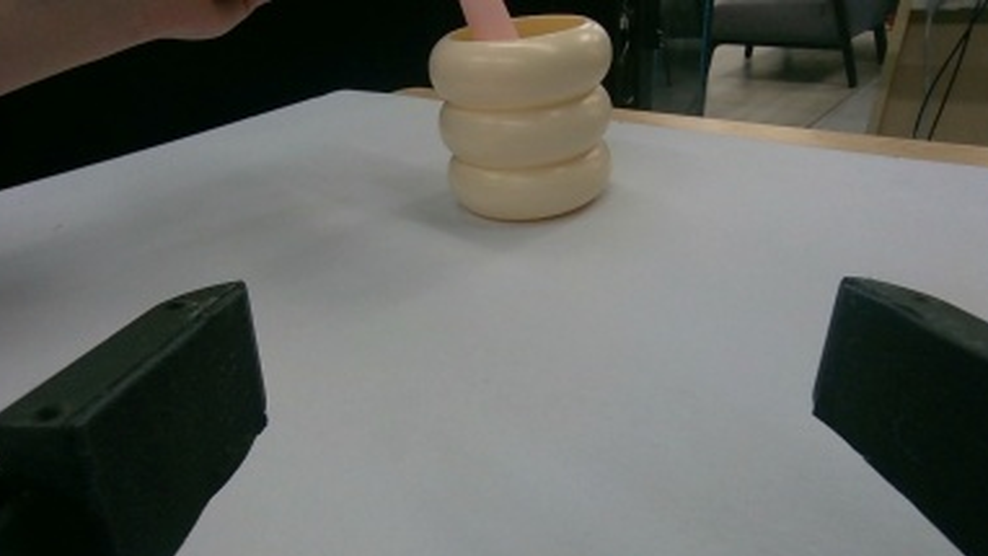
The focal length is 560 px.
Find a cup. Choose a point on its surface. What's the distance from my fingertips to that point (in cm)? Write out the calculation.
Where the fingertips would meet: at (542, 343), depth ≈ 11.2 cm
Cup: at (523, 120), depth ≈ 29.8 cm
Forward = object depth - fingertip depth = 29.8 - 11.2 = 18.6 cm
Right of the fingertips ≈ 0.5 cm
Down from the fingertips ≈ -10.7 cm
Distance = √(forward² + right² + down²) = √(18.6² + 0.5² + (-10.7)²) = 21.5 cm
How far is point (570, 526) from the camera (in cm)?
16.3
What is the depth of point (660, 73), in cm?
164.8
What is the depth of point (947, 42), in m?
1.170
